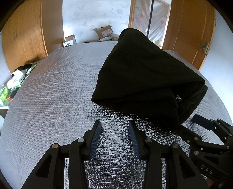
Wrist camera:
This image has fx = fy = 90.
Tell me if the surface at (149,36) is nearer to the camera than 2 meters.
yes
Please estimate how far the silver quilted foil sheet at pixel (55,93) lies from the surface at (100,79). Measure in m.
Looks like 0.111 meters.
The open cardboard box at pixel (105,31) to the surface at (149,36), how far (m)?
About 1.003 meters apart.
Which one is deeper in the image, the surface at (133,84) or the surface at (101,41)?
Probably the surface at (101,41).
